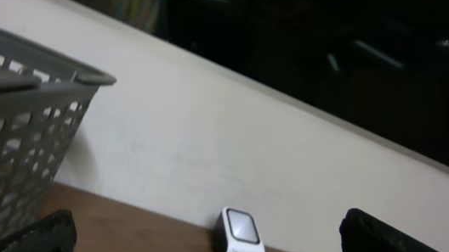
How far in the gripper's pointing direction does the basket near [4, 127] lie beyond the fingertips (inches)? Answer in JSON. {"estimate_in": 4.5}
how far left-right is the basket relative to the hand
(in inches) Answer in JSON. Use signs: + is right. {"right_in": -5.9}
